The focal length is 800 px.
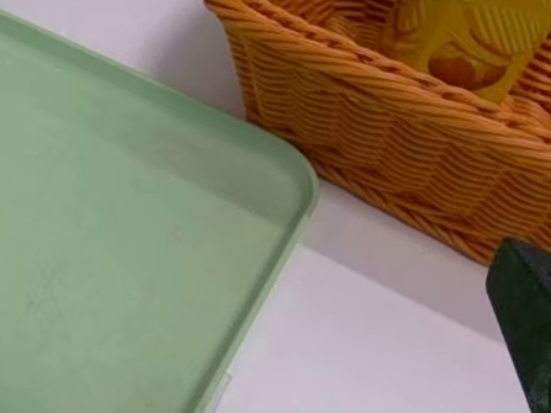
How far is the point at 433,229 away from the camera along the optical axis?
1.286ft

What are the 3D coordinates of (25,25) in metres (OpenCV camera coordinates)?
(-0.129, -0.094, 0.408)

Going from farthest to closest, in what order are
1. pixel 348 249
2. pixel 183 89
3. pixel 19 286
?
pixel 183 89
pixel 348 249
pixel 19 286

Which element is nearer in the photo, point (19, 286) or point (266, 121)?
point (19, 286)

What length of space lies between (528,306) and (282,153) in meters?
0.282

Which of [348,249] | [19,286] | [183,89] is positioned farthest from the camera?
[183,89]

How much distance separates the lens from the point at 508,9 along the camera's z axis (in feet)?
1.212

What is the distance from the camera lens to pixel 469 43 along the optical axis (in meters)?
0.382

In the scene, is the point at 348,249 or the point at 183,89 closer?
the point at 348,249

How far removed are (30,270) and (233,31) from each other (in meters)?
0.128

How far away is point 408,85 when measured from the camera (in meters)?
0.320

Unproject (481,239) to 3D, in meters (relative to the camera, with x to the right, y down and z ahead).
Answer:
(0.089, 0.016, 0.384)

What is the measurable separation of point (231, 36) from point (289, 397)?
6.05 inches

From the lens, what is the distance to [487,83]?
1.298 ft

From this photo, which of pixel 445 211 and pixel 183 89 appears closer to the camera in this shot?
pixel 445 211

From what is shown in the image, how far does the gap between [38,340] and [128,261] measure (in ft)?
0.184

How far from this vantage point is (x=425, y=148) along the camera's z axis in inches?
13.85

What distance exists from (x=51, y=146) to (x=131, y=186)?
0.043m

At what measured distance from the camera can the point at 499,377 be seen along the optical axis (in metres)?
0.349

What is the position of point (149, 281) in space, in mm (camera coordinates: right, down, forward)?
(-52, 31, 328)

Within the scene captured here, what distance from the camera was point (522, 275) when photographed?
0.117m

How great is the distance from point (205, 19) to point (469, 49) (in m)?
0.160

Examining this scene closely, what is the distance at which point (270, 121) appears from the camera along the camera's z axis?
1.285 ft
